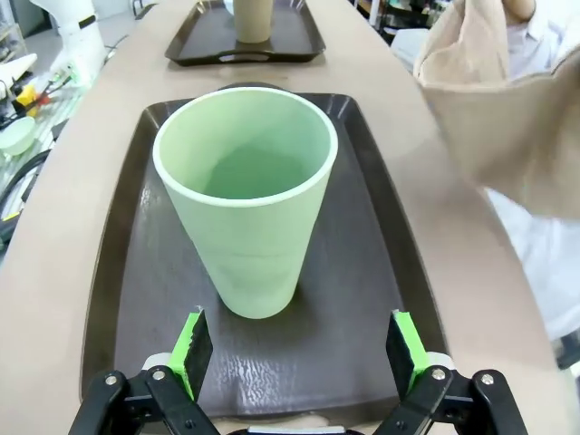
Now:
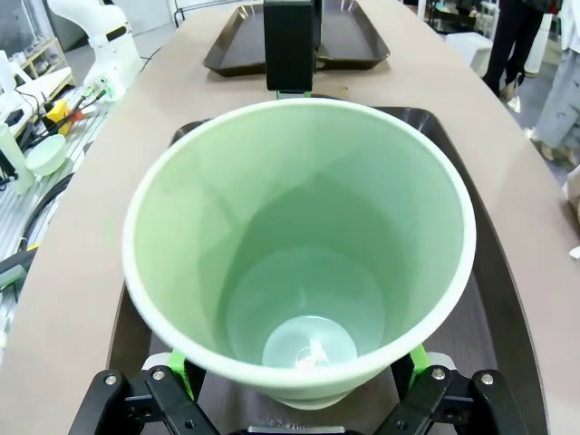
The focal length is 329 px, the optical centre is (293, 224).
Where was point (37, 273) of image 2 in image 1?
[23, 228]
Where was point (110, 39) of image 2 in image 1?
[81, 27]
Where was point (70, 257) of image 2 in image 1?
[53, 213]
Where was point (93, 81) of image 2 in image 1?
[60, 67]
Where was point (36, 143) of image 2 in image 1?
[6, 125]
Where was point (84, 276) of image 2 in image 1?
[66, 226]
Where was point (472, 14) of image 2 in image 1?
[425, 12]
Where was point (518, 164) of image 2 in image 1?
[427, 139]
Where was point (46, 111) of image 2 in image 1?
[16, 94]
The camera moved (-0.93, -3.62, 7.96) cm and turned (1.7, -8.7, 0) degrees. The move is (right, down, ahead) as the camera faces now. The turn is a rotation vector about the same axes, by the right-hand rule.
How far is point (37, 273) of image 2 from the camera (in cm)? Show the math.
Same point in image 1: (23, 228)
Lens distortion: too large to triangulate
Estimated depth: about 26.6 cm
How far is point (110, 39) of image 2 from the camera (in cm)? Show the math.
Same point in image 1: (81, 27)
Lens distortion: too large to triangulate
Estimated depth: about 63.4 cm
